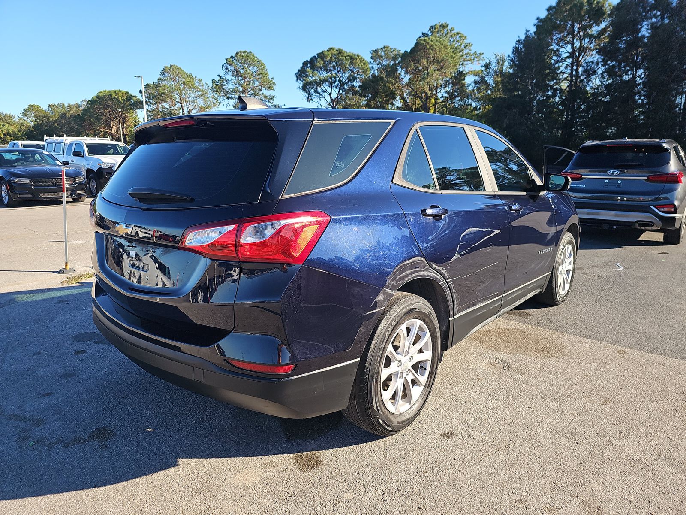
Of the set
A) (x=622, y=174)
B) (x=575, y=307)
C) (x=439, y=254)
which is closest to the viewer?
(x=439, y=254)

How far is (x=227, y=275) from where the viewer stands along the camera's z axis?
2055 millimetres

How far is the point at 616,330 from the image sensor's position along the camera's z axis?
14.1 ft

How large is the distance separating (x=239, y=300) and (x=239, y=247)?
9.1 inches

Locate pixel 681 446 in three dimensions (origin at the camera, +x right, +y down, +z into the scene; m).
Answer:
(1.88, 1.05, 2.59)

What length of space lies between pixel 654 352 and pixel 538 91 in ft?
119

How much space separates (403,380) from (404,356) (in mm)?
133

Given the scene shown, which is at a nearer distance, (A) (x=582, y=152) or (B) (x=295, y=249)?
(B) (x=295, y=249)

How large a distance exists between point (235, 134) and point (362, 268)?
0.94 meters

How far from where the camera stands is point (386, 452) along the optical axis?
2.55 metres

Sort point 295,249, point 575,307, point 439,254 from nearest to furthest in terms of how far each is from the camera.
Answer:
1. point 295,249
2. point 439,254
3. point 575,307

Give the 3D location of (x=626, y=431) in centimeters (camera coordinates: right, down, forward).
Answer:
(166, 102, 273)

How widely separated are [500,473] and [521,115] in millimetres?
36960

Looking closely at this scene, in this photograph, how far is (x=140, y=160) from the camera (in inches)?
111

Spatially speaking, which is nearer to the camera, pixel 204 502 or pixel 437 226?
pixel 204 502

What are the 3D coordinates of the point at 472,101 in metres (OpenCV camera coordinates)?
(13.71, -16.48, 49.50)

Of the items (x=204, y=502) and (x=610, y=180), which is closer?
(x=204, y=502)

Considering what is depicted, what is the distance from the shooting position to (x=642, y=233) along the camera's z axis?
9477mm

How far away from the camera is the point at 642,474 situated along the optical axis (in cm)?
236

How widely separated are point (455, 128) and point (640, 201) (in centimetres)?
584

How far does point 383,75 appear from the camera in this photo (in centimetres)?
5316

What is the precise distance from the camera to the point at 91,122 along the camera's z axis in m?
77.9

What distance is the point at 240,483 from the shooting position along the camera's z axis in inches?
90.7
